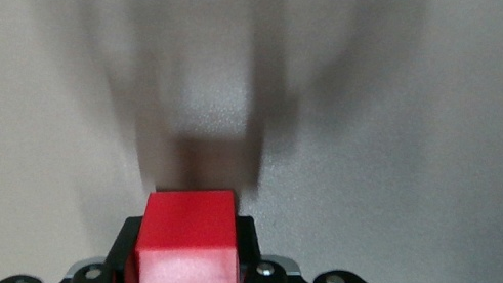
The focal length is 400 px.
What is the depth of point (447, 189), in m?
0.16
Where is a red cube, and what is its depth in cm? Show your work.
Pixel: (186, 252)
Endpoints: (137, 258), (237, 258)
Size in pixels = 237 - 137 = 100 px
Real size ~ 3.3 cm
Depth = focal length * real size / size in pixels = 400 * 3.3 / 100 = 13.2 cm
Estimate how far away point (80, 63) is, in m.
0.15
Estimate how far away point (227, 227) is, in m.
0.14
